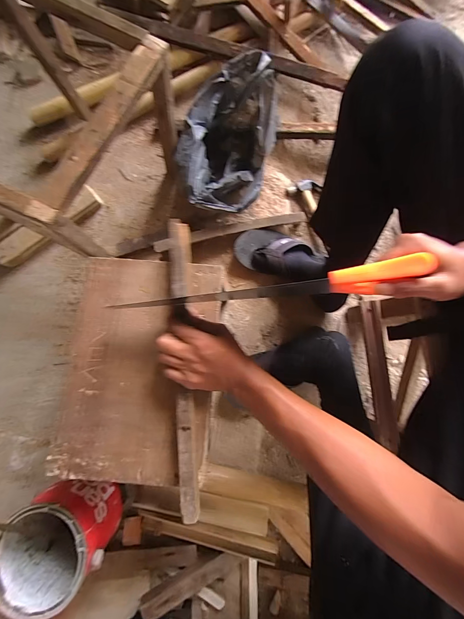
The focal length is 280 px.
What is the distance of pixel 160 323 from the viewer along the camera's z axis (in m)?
0.450

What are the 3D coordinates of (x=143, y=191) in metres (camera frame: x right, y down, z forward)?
(-0.225, -0.310, 0.699)

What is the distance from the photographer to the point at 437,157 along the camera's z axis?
438 mm

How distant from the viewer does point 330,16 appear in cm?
68.4

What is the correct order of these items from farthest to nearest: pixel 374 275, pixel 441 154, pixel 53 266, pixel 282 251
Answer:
pixel 53 266 > pixel 282 251 > pixel 441 154 > pixel 374 275

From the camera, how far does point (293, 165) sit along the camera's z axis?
720 mm

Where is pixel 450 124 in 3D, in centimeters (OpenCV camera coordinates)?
(33.8, -28.8, 39.3)

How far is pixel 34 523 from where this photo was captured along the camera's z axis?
56.6 centimetres

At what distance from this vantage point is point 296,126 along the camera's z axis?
669 mm

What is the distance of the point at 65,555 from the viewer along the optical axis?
60.0cm

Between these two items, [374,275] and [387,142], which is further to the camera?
[387,142]

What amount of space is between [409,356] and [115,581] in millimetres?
730

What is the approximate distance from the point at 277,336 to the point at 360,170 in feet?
1.291

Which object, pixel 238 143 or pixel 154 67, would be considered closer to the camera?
pixel 154 67

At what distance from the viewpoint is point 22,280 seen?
2.272 ft

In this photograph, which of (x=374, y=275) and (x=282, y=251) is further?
(x=282, y=251)

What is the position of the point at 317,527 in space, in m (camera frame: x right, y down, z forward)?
(0.118, 0.287, 0.422)

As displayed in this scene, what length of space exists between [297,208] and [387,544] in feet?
2.080

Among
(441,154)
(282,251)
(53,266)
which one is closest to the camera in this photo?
(441,154)

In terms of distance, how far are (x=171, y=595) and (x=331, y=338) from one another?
54.3 cm

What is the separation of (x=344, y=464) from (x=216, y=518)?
1.360ft

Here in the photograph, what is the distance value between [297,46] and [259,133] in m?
0.313

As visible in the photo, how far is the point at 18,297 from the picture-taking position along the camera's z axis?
27.23 inches
